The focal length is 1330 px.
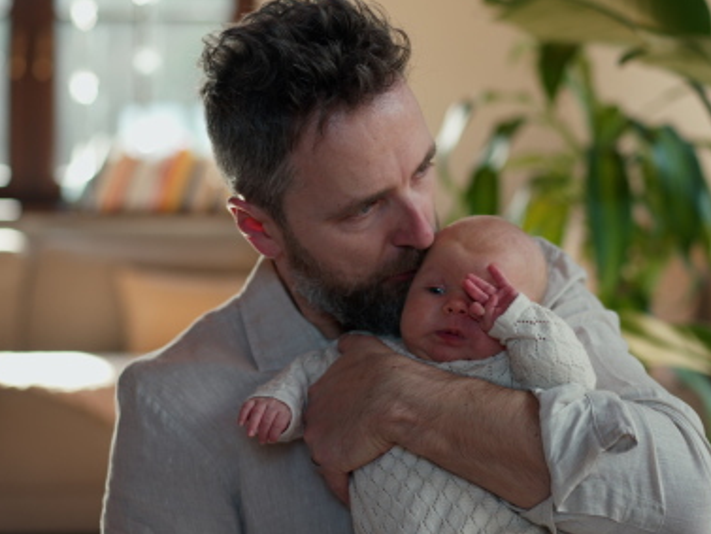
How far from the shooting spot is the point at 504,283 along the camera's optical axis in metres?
1.40

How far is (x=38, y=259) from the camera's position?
4887mm

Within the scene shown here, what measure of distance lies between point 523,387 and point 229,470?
357 mm

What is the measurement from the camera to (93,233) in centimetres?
546

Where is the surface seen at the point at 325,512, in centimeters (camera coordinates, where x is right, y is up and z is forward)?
(-3, -28, 154)

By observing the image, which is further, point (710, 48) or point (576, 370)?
point (710, 48)

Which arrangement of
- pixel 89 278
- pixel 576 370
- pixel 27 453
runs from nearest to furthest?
pixel 576 370
pixel 27 453
pixel 89 278

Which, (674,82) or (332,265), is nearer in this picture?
(332,265)

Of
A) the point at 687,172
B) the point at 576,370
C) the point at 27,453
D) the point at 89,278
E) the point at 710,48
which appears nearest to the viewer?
the point at 576,370

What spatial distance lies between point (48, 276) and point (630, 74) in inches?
94.4

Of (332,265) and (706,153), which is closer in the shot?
(332,265)

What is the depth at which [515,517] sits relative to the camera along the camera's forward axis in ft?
4.33

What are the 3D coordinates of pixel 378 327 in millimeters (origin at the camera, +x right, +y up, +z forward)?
(26, -71, 1552)

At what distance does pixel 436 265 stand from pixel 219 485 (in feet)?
1.15

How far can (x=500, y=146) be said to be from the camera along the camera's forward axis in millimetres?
3592

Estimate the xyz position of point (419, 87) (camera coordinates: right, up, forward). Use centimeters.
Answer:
(28, 78, 577)

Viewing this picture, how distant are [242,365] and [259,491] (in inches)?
6.1

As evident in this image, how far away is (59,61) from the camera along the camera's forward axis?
6.03 metres

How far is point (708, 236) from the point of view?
11.4 feet

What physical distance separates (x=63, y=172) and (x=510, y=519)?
16.6 ft

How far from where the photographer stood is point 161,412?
1516 millimetres

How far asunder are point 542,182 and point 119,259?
1717 mm

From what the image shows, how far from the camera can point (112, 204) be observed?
565cm
